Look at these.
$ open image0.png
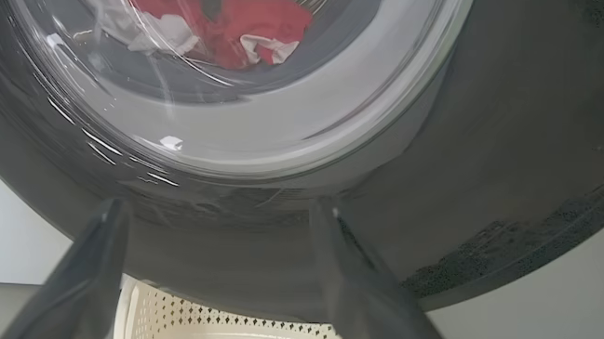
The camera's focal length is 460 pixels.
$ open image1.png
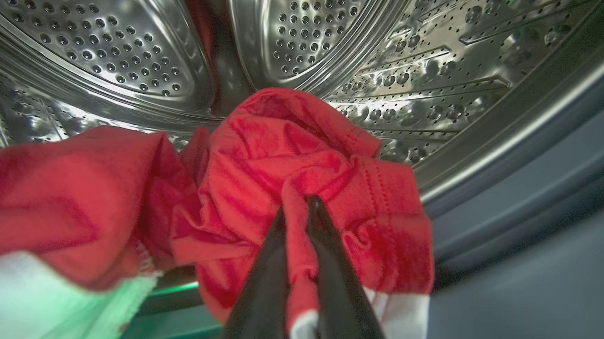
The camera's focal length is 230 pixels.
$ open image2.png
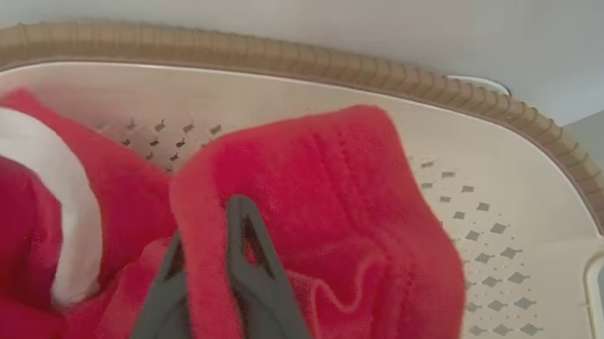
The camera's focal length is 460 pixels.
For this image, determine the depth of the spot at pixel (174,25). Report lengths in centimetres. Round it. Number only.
18
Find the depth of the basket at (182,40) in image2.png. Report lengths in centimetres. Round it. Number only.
19
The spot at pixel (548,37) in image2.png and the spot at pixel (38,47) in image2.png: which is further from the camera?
spot at pixel (548,37) in image2.png
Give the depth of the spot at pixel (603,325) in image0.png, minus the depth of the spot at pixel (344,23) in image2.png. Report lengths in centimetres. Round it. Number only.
61
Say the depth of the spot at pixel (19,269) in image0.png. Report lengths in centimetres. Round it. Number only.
52
